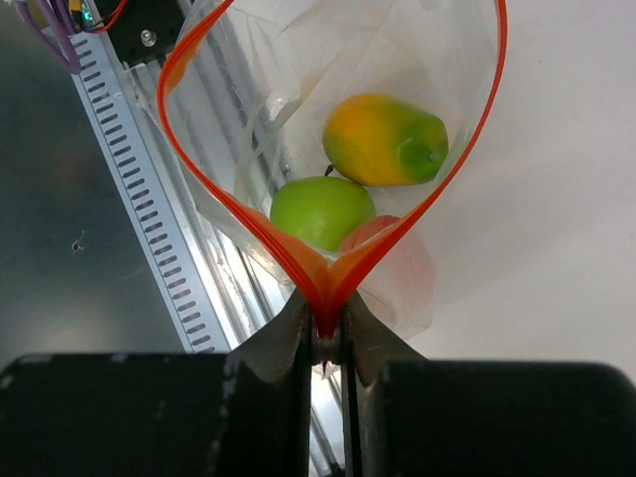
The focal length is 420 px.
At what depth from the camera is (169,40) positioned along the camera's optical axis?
39.5 centimetres

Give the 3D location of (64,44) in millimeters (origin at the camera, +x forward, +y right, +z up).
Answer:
(408, -251, 191)

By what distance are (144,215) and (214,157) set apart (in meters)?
0.089

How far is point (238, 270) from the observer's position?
0.395 m

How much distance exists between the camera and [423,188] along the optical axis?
37.6cm

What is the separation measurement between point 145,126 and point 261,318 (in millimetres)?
217

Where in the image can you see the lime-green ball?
(322, 210)

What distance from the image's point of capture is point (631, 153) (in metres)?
0.365

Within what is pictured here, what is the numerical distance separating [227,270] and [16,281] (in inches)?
8.31

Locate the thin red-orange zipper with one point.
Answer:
[322,287]

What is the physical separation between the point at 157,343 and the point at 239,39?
304 mm

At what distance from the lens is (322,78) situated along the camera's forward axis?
0.396 metres

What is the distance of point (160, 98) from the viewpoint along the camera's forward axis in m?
0.402

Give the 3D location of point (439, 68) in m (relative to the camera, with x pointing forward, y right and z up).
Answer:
(0.389, 0.114, 0.161)

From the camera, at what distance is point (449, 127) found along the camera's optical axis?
38.4 cm

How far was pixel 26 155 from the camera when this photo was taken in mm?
413
